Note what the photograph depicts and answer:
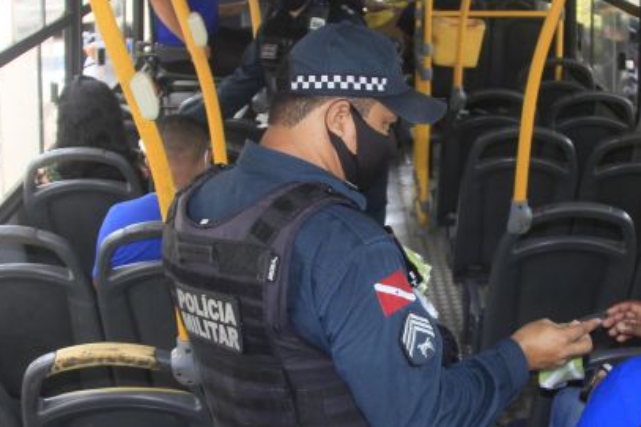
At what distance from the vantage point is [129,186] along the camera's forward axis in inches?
175

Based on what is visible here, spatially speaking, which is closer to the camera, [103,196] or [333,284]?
[333,284]

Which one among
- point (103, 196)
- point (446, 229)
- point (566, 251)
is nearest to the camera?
point (566, 251)

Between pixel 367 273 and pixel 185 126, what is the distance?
2.09 meters

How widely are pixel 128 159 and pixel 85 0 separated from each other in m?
2.39

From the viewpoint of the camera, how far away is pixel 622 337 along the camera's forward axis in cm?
281

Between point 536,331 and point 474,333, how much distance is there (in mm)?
2120

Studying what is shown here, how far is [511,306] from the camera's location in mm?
3755

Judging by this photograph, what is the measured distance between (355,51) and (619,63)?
19.5 feet

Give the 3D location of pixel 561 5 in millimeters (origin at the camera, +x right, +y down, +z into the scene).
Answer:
(928, -799, 4153)

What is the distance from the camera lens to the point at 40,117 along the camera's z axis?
620cm

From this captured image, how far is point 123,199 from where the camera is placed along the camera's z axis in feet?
14.5

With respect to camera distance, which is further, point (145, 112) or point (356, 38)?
point (145, 112)

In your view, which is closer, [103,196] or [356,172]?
[356,172]

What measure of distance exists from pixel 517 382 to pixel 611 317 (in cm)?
59

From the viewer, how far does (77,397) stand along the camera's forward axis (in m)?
2.46

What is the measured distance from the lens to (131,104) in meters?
2.65

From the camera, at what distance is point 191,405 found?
2.50 m

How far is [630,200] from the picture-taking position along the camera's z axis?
4912mm

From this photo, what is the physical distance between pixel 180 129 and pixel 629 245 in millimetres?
1606

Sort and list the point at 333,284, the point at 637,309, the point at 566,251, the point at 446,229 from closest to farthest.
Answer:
the point at 333,284 → the point at 637,309 → the point at 566,251 → the point at 446,229

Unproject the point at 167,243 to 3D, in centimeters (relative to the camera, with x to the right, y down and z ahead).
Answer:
(-31, 6, 219)

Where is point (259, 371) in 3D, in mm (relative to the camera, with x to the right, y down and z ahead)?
(-116, 299, 2043)
